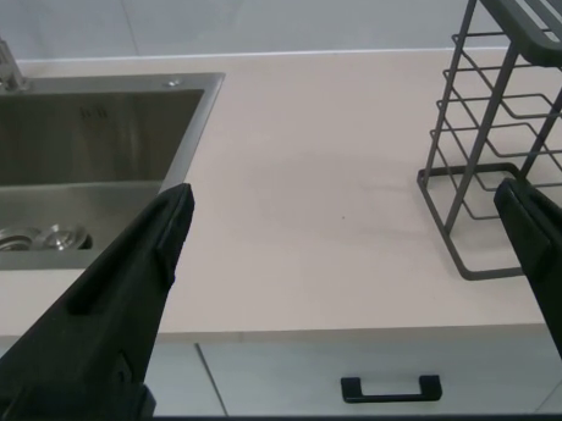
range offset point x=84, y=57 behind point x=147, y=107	11.0 centimetres
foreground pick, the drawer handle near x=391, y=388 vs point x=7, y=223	the drawer handle near x=391, y=388
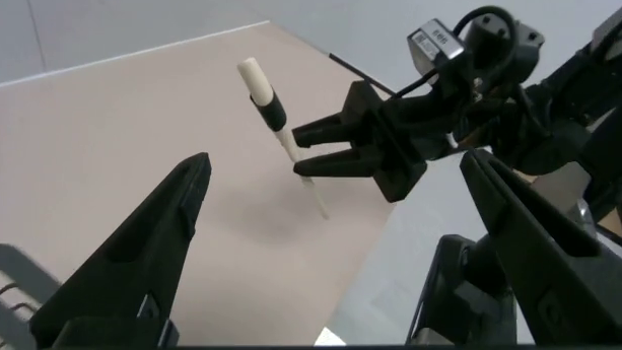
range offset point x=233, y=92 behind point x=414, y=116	41.4 centimetres
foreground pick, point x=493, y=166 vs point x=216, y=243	point x=493, y=166
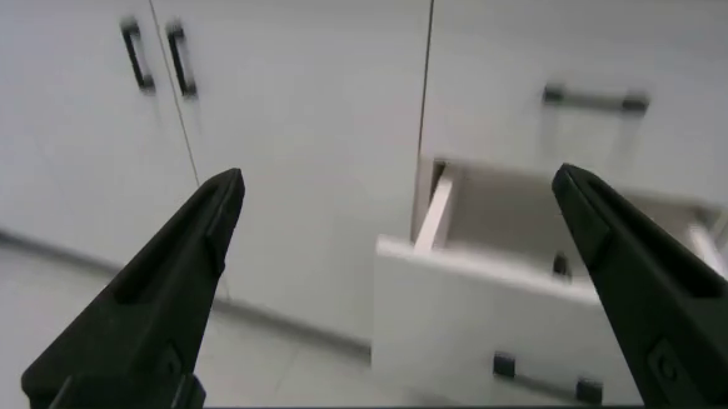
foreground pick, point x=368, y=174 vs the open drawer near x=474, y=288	the open drawer near x=474, y=288
